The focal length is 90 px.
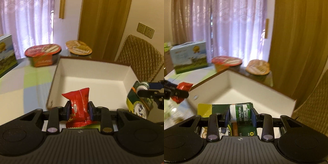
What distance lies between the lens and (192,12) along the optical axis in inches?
42.89

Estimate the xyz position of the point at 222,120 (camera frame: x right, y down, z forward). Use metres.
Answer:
(-0.023, 0.038, 0.085)

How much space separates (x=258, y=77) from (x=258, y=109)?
6.37 inches

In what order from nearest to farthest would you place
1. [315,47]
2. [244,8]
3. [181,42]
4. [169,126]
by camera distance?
[169,126], [315,47], [244,8], [181,42]

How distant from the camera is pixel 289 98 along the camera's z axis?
1.016ft

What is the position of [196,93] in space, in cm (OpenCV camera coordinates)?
(-19.4, 4.3, 33.0)

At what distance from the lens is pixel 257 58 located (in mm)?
1453

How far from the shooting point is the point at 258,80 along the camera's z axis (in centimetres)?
37.3

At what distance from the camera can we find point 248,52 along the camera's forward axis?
1425 millimetres

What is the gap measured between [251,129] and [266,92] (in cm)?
25.3

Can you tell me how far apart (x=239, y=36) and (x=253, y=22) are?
0.308 m

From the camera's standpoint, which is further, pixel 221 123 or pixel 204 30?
pixel 204 30

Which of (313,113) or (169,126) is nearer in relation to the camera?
(169,126)

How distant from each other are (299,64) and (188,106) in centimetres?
75.9

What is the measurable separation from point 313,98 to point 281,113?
44.9 centimetres

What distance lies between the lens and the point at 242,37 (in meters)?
1.312

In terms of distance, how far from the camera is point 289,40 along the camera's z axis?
539 millimetres

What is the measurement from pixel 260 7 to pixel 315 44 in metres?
0.941

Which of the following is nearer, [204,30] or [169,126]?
[169,126]

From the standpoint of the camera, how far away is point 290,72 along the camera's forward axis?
26.34 inches

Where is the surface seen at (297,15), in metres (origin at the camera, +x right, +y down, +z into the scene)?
(0.337, -0.429, 0.426)

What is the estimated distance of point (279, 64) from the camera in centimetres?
64.9

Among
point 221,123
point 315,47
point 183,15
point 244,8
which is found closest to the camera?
point 221,123
